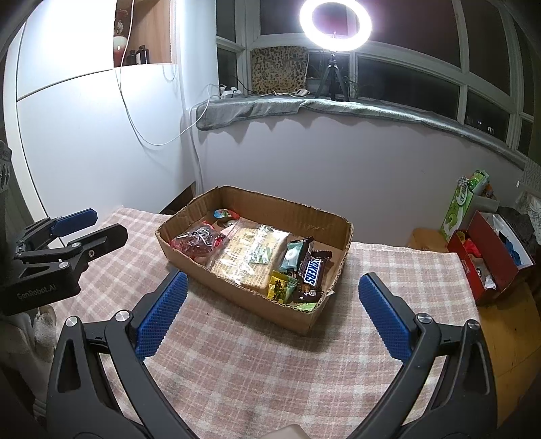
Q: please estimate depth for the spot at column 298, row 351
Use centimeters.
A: Somewhere near 19.7 cm.
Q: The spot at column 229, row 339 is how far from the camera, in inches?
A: Its depth is about 8.3 in.
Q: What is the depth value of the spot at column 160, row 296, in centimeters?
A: 7.9 cm, roughly.
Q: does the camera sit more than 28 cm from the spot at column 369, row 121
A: yes
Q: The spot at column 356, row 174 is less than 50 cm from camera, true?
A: no
